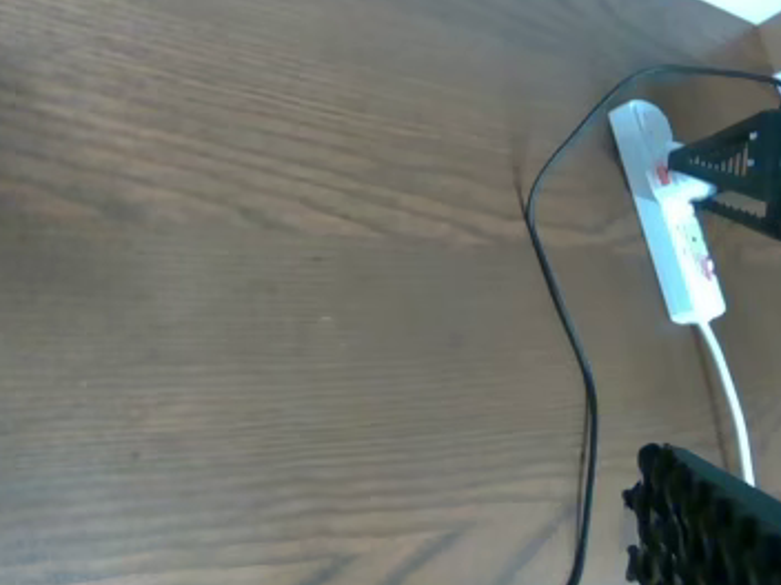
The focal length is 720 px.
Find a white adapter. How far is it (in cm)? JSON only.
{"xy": [666, 193], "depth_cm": 63.2}
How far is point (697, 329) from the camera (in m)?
0.65
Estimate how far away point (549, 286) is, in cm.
54.8
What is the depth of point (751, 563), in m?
0.07
